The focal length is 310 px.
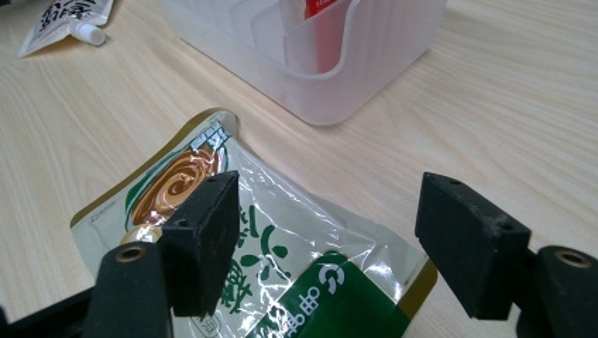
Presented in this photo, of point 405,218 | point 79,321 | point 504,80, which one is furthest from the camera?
point 504,80

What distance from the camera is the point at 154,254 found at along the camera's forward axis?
64 mm

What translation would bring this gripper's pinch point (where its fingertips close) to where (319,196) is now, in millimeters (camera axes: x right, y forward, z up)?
(3, 68, -10)

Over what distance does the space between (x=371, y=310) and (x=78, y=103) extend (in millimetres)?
281

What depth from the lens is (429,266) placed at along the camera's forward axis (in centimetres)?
14.8

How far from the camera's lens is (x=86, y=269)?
17.3 centimetres

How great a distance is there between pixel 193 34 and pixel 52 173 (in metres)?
0.15

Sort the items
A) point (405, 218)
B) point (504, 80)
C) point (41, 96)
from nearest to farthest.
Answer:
point (405, 218), point (504, 80), point (41, 96)

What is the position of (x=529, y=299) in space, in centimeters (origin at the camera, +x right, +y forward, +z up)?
(4.9, 6.4, -2.7)

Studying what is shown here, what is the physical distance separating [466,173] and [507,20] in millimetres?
162

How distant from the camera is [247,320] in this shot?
14.0 cm

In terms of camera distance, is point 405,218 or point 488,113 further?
point 488,113

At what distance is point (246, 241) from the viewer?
6.27 inches

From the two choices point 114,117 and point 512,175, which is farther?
point 114,117

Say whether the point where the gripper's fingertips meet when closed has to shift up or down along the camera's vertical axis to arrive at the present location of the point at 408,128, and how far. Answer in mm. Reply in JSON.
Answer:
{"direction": "up", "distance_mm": 33}

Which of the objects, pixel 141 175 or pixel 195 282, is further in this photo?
pixel 141 175

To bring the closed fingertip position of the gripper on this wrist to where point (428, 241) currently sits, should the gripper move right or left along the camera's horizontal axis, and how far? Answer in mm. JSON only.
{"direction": "right", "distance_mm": 31}

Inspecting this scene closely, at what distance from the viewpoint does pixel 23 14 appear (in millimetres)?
377

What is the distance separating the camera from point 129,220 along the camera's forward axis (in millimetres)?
174

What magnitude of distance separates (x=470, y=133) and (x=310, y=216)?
11.7 cm

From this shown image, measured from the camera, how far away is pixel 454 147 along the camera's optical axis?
7.43 inches

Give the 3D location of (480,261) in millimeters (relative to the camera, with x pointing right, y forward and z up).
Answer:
(42, 71, -22)

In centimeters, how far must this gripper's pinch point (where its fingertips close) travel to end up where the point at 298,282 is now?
5.7

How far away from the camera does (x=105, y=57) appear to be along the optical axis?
0.975 feet

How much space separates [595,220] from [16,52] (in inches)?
19.82

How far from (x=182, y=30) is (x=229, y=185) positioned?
0.23m

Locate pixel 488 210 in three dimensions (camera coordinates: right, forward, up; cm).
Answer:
(4.6, 7.3, -1.0)
